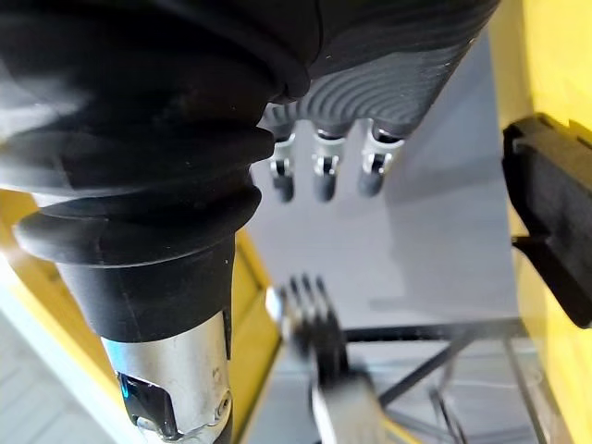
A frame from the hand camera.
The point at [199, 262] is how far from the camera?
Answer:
Roughly 7.1 cm from the viewpoint.
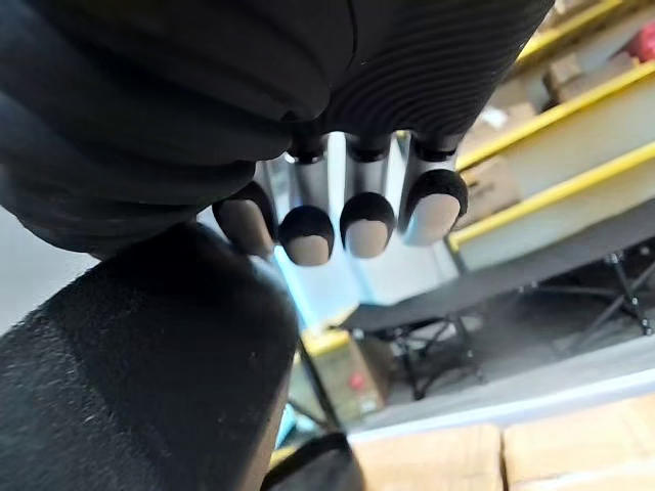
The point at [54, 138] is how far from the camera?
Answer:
Roughly 4.5 cm from the viewpoint.
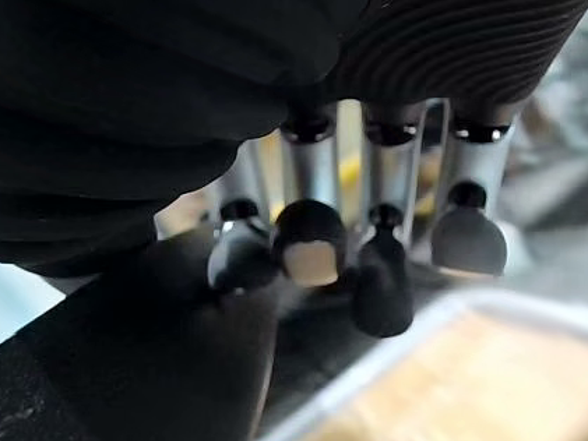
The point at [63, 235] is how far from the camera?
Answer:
Roughly 7.0 cm from the viewpoint.
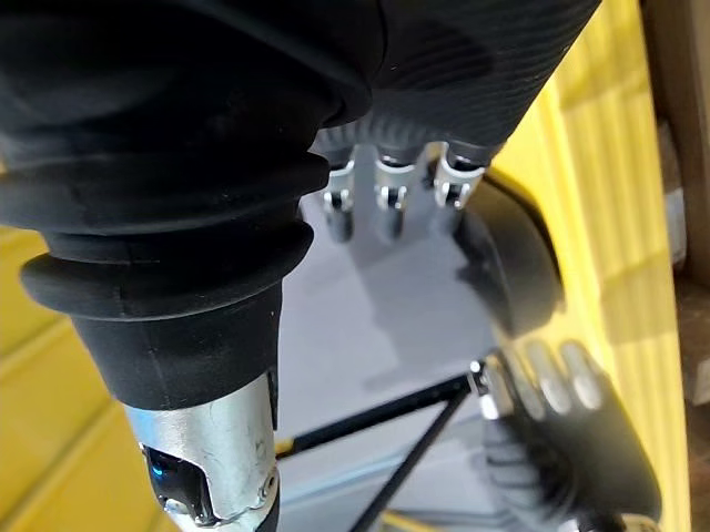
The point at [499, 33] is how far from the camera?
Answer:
Roughly 6.5 cm from the viewpoint.
